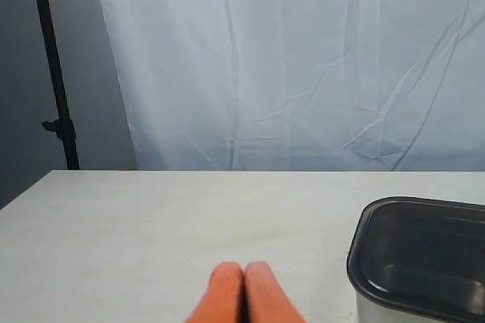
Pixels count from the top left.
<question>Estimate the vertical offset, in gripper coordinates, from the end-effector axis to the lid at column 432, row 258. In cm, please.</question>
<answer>down: 15.0 centimeters</answer>
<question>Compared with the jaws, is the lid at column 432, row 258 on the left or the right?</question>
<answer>right</answer>
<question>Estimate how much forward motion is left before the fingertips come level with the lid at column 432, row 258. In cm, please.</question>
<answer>27.5 centimeters</answer>
